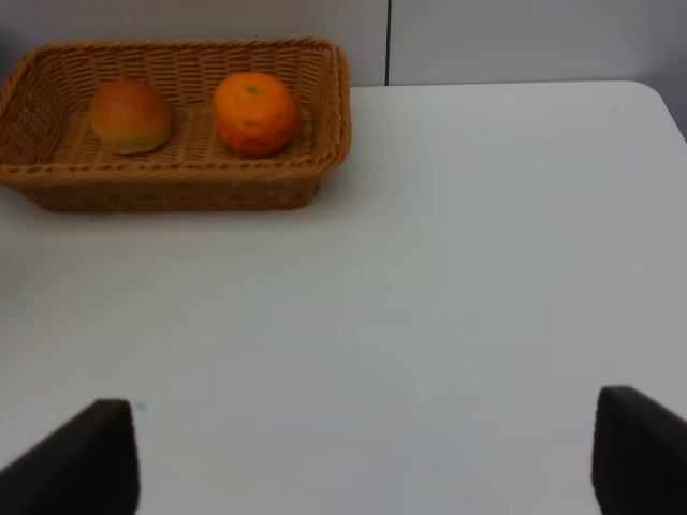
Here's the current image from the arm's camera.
fingertips to the tan basket at <322, 162>, forward component along the gripper's pointing direction only?
1. 37 cm 2. 26 cm
-> 1.
The orange at <254, 113> on the left side of the tool?
1. Yes 2. No
-> 1.
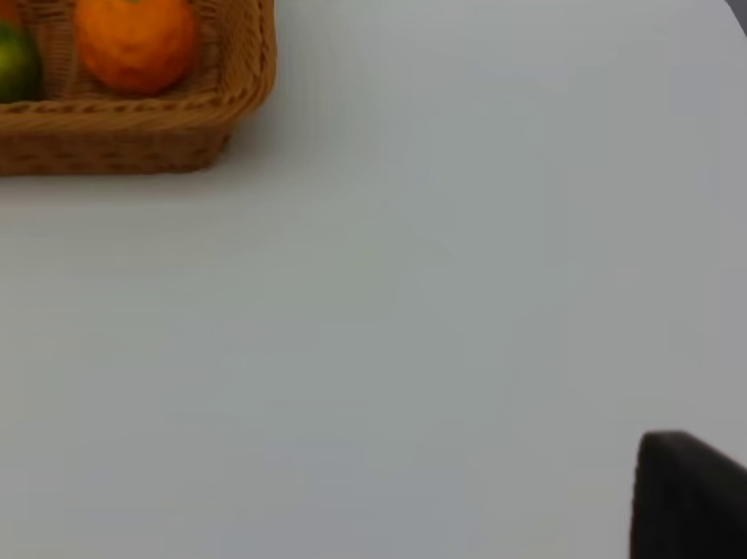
fingertips to the tan basket at <14, 133>, forward component along the gripper's pointing direction only?
1. 37 cm 2. 71 cm 3. 19 cm 4. 138 cm
-> 1.
The tan basket at <14, 133> on the left side of the tool?
1. No 2. Yes
-> 2.
